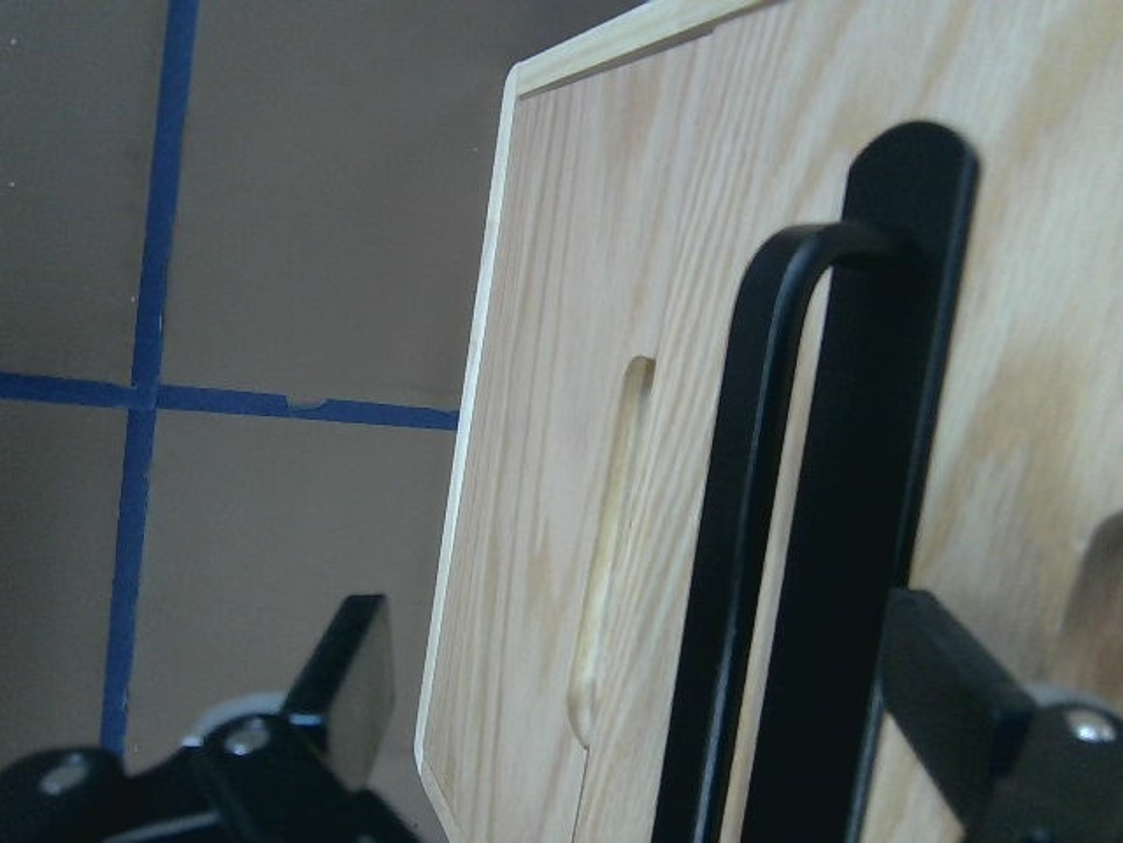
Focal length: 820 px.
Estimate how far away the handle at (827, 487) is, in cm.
14.7
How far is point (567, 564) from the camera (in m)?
0.274
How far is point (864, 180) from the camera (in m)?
0.162
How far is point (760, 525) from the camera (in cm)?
14.3
